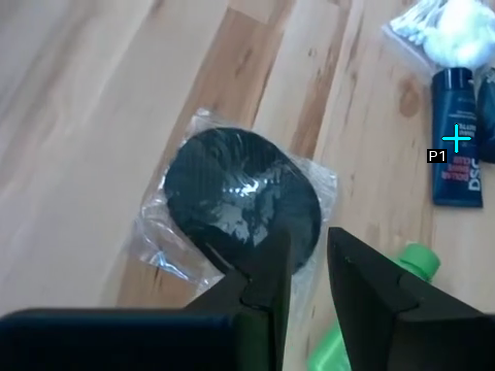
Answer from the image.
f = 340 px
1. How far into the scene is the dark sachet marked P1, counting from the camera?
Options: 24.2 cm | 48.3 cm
24.2 cm
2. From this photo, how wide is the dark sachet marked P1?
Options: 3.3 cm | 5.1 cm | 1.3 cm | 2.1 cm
3.3 cm
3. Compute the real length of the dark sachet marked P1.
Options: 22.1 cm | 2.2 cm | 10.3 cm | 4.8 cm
10.3 cm
